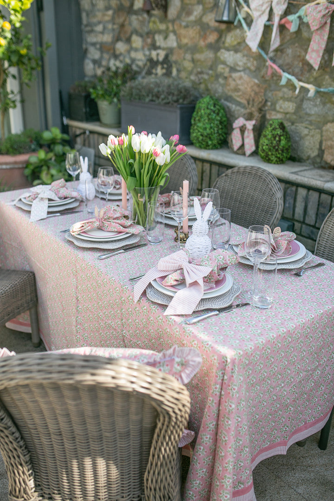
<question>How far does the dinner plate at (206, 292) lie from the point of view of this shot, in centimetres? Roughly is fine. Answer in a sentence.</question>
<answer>From the viewpoint of this photo, the dinner plate at (206, 292) is 226 centimetres away.</answer>
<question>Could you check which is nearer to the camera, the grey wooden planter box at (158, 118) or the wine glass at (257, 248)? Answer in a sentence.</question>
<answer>Between the wine glass at (257, 248) and the grey wooden planter box at (158, 118), the nearer to the camera turns out to be the wine glass.</answer>
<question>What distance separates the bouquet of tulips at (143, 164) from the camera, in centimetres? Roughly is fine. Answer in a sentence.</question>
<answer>From where the picture was taken, the bouquet of tulips at (143, 164) is about 274 centimetres away.</answer>
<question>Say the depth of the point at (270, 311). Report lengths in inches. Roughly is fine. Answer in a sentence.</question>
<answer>The camera sees the point at (270, 311) at a depth of 87 inches.</answer>
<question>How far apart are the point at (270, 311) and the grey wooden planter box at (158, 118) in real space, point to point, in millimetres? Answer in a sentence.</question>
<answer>The point at (270, 311) and the grey wooden planter box at (158, 118) are 2893 millimetres apart.</answer>
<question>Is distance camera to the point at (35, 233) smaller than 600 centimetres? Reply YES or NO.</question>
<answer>YES</answer>
